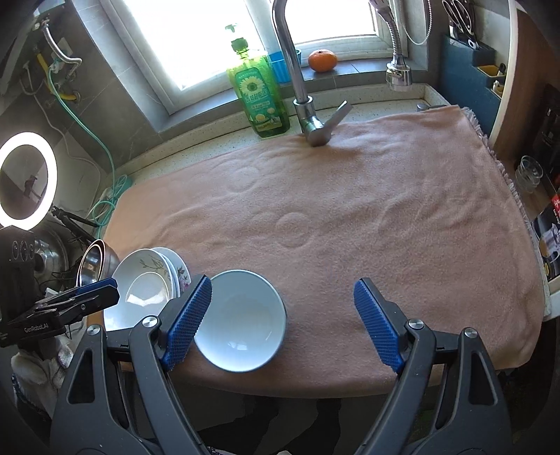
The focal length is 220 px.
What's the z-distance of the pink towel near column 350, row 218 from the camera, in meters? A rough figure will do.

0.28 meters.

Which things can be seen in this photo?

There is a brownish-pink cloth, a white bowl, plates, a green soap bottle, a tap, an orange round fruit or vegetable on the windowsill, a glowing ring light, a camera, scissors and dark grippers with blue parts.

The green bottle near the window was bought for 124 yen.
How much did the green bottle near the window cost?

The green bottle cost 124 yen.

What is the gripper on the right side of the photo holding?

Nothing

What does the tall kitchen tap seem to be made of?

It seems to be made of metal.

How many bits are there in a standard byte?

A standard byte has eight bits.

